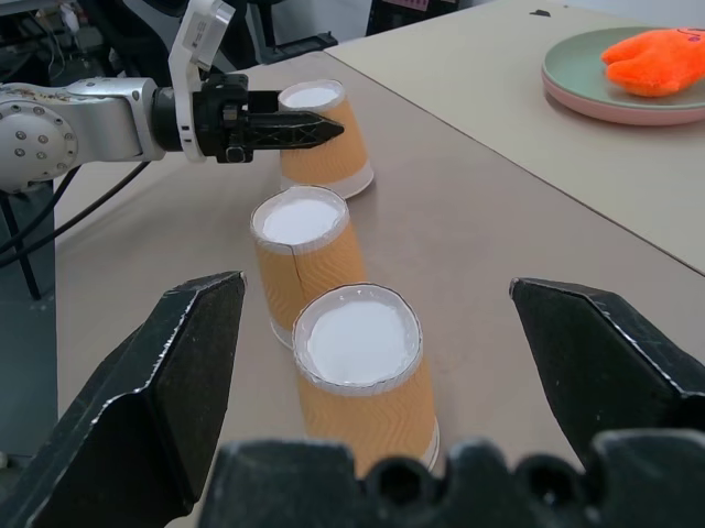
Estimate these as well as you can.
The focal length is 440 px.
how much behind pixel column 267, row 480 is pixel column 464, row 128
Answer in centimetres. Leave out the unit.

41.5

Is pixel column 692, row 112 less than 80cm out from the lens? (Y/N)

Y

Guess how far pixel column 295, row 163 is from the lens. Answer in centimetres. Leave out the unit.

34.6

